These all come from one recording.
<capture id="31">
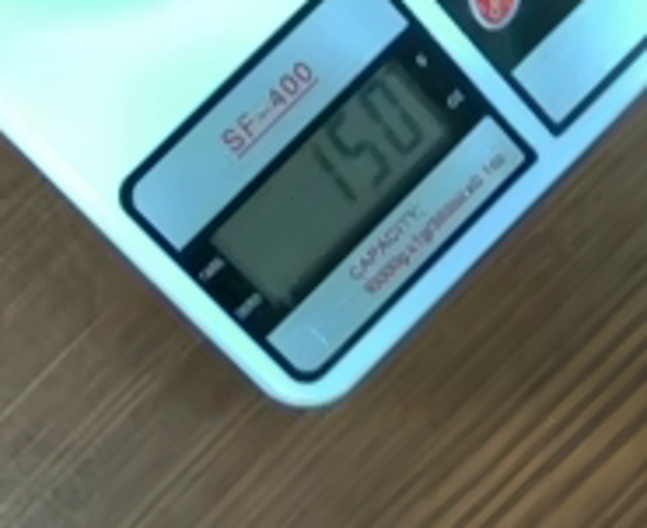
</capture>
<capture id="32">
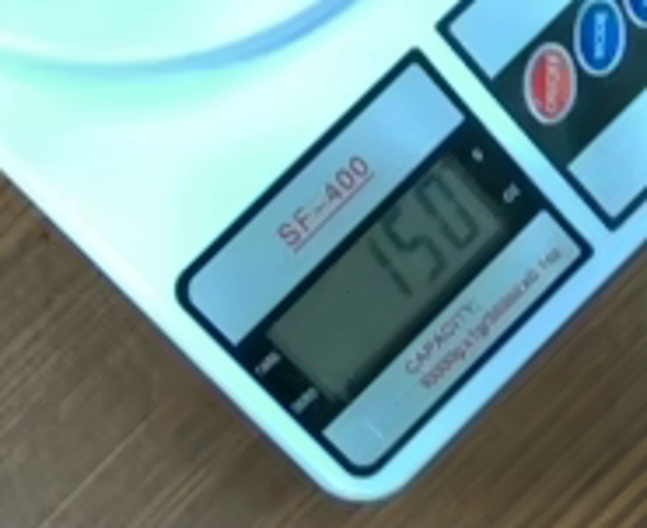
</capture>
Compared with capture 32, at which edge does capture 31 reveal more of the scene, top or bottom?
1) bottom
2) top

1)

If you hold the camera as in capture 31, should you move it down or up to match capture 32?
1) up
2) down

1)

